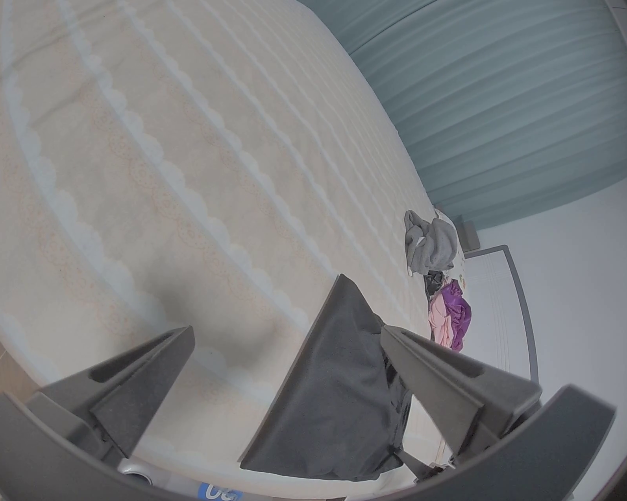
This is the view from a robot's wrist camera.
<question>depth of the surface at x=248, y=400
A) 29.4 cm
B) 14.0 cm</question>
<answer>B</answer>
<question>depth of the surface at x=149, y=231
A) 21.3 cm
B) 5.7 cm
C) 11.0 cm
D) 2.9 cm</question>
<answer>C</answer>
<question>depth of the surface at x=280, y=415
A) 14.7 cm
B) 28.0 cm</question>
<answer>A</answer>
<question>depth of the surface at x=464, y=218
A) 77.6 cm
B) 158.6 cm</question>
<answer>B</answer>
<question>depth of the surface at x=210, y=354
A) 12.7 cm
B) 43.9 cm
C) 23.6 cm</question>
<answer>A</answer>
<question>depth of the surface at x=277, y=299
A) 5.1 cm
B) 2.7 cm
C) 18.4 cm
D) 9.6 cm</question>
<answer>C</answer>
